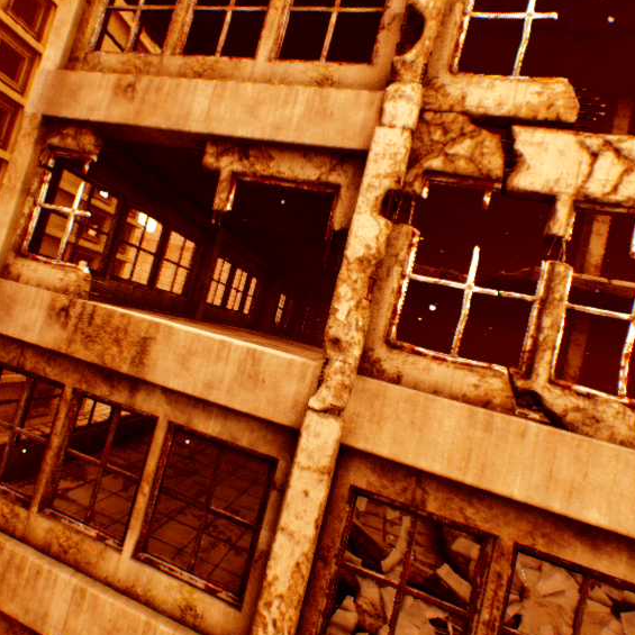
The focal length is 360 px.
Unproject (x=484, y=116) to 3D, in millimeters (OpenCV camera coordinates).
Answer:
(1732, -2093, 3758)

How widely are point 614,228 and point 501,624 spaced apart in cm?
1196

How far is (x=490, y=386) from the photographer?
349cm

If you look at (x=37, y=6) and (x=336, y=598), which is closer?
(x=336, y=598)

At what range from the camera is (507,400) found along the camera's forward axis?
3.45 m

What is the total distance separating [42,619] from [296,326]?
1561 centimetres

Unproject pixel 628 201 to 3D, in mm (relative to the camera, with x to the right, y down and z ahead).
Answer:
(2883, -1080, 3435)

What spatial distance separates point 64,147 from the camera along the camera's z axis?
482cm

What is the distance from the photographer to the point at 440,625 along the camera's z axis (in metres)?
4.75

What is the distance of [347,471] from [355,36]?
7044mm

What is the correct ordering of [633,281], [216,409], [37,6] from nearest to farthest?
[216,409] → [633,281] → [37,6]

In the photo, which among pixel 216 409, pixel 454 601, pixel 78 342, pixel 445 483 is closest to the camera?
pixel 445 483

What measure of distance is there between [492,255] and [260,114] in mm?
14535

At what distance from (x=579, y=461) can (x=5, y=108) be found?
86.2 ft

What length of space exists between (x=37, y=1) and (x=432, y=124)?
84.7 feet

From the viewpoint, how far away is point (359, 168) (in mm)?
3963

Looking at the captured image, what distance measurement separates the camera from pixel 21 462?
18.9 ft

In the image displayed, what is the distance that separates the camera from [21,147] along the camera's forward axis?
4.79 m

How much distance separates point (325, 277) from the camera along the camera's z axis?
13856 millimetres

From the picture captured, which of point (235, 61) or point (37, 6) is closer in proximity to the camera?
point (235, 61)

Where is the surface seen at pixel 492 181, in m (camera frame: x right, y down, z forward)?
(1.79, -1.40, 3.72)

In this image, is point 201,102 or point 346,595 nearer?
point 201,102

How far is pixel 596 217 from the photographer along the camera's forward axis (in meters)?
9.91
